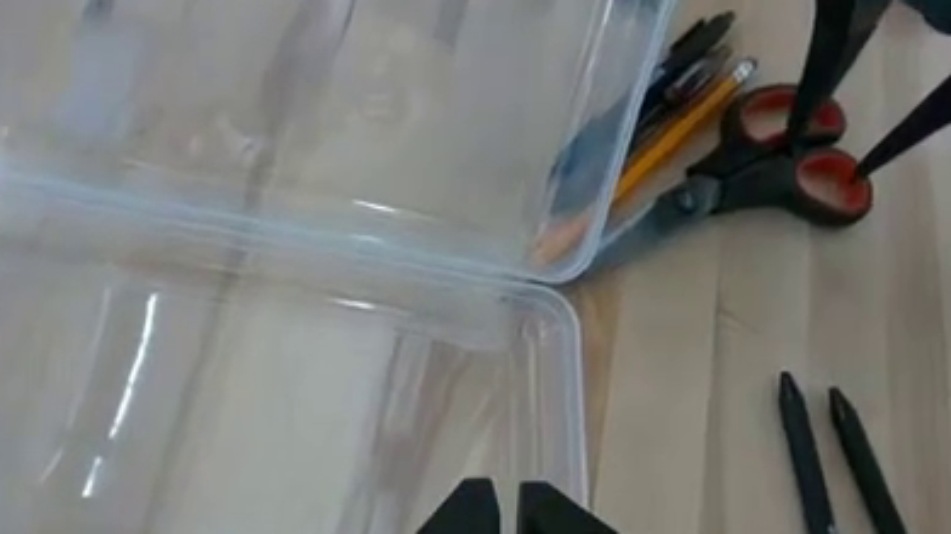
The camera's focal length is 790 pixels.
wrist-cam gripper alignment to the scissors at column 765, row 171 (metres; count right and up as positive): [0.133, 0.023]
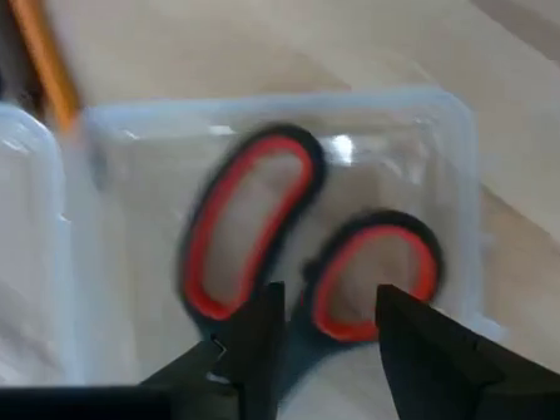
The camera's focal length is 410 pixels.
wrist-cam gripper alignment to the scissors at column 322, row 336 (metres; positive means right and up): [0.000, -0.028]
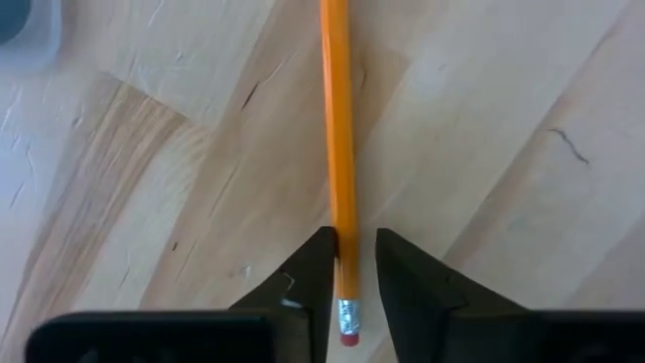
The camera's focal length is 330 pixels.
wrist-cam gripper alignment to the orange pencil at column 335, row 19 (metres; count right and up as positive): [-0.007, 0.068]
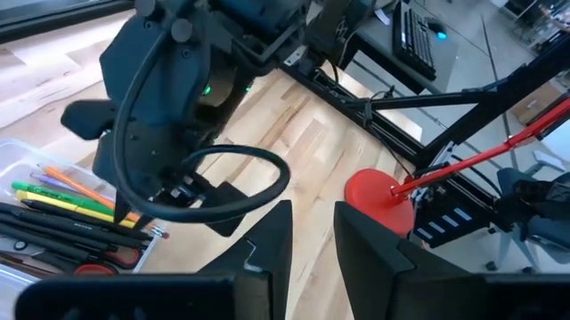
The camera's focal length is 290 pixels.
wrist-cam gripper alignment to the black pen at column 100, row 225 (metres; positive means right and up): [-0.235, -0.132]
